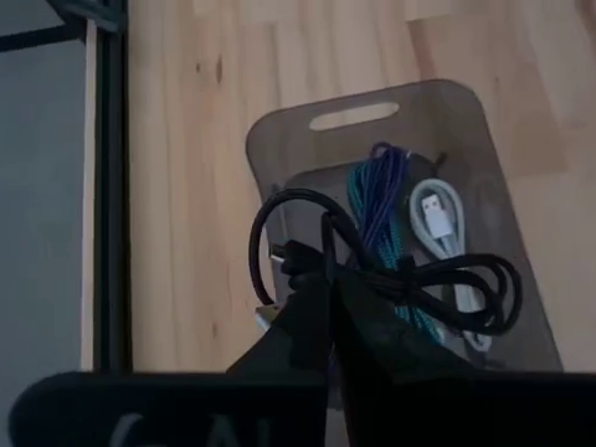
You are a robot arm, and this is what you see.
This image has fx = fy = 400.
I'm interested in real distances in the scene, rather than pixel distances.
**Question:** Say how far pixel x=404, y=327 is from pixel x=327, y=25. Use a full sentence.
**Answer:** Going straight from pixel x=404, y=327 to pixel x=327, y=25 covers 13in.

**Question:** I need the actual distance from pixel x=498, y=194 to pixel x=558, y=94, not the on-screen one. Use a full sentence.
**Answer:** The Euclidean distance from pixel x=498, y=194 to pixel x=558, y=94 measures 4in.

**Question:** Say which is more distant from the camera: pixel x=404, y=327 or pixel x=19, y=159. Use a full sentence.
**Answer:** Between pixel x=19, y=159 and pixel x=404, y=327, the one that lies farther from the camera is pixel x=19, y=159.

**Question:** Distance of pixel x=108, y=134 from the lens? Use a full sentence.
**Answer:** Measured from the camera, pixel x=108, y=134 is 13in away.

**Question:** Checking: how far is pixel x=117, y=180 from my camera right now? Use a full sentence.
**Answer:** The range from the camera to pixel x=117, y=180 is 13in.

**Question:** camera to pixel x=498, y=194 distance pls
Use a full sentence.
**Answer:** The range from the camera to pixel x=498, y=194 is 12in.

